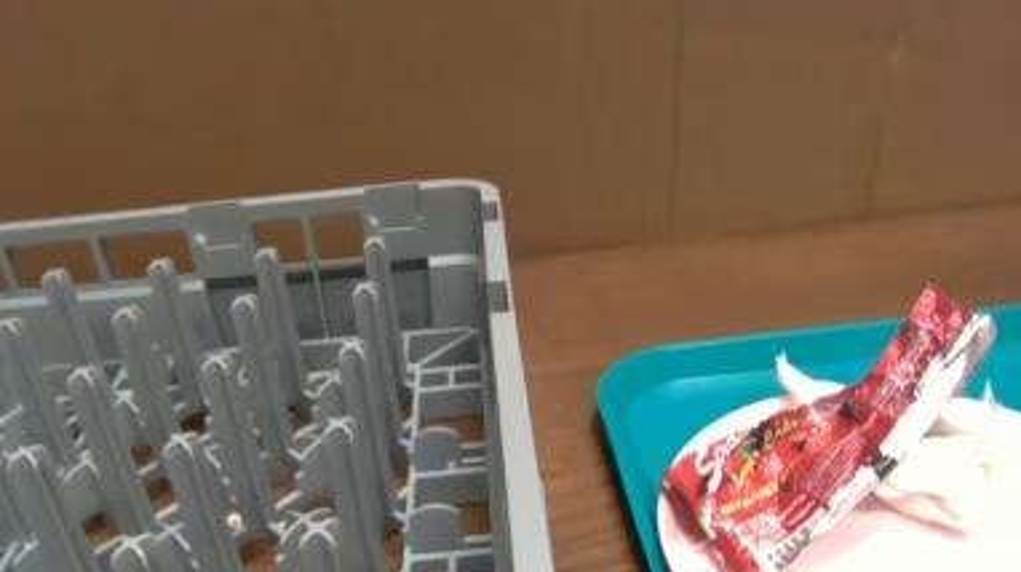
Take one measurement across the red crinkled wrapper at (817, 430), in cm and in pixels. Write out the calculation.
Physical size ≈ 13.0 cm
Edge pixels: (705, 540), (952, 300)
Size in pixels = √((952 − 705)² + (540 − 300)²) = 344 px
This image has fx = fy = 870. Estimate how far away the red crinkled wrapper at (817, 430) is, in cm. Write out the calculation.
Distance from the camera = focal length × physical size / size in pixels = 870 × 13.0 / 344 = 32.9 cm
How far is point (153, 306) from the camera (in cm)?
45.4
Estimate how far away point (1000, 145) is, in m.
0.602
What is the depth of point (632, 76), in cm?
56.1
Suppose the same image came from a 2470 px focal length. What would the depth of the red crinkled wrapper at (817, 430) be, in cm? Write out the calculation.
Distance from the camera = focal length × physical size / size in pixels = 2470 × 13.0 / 344 = 93.3 cm
